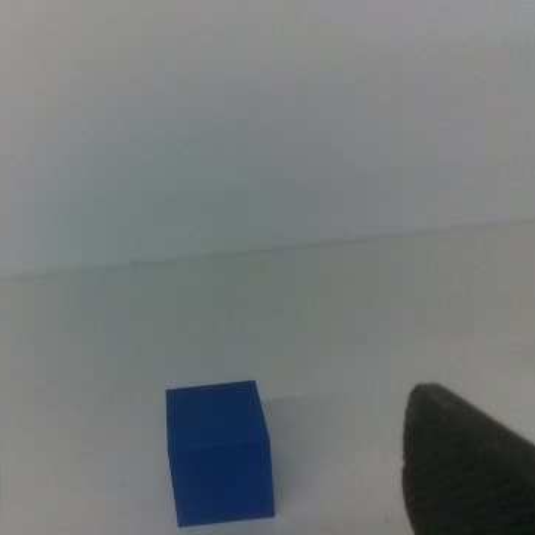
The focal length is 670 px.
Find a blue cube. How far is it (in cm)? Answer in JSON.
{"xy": [217, 436], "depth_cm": 32.3}
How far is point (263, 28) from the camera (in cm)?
56.4
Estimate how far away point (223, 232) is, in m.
0.642
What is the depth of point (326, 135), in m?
0.605
